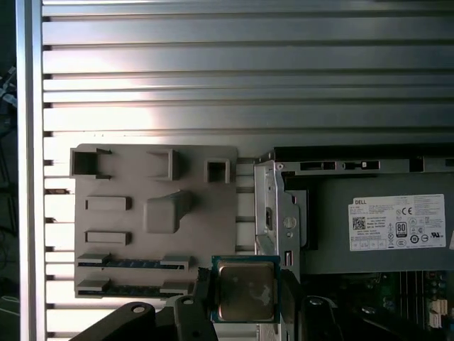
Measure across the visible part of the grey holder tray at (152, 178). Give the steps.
Real size ≈ 21.6 cm
Opposite edges: (75, 220), (235, 222)
Apparent size = √((235 - 75)² + (222 - 220)²) = 160 px
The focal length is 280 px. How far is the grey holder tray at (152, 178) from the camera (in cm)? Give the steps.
Depth = focal length · real size / apparent size = 280 · 21.6 / 160 = 37.8 cm
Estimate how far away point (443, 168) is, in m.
0.21
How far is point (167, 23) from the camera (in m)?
0.38
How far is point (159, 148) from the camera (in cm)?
37.8
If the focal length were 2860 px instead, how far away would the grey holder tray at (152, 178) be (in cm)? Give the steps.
Depth = focal length · real size / apparent size = 2860 · 21.6 / 160 = 386.1 cm
